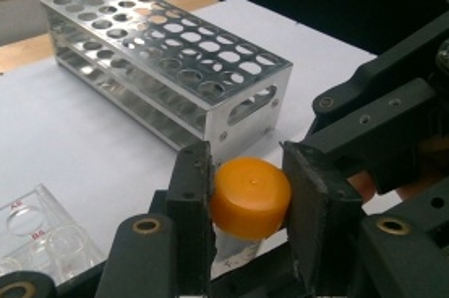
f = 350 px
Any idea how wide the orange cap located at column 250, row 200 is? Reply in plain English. About 0.8 inches.
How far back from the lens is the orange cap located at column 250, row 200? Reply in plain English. 3.6 inches, roughly.
